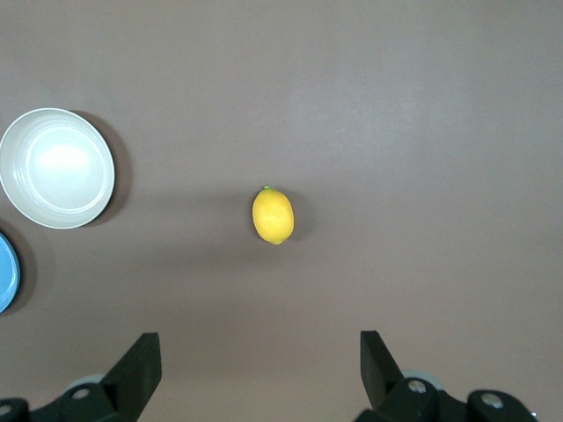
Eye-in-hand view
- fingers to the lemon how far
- Approx. 354 mm
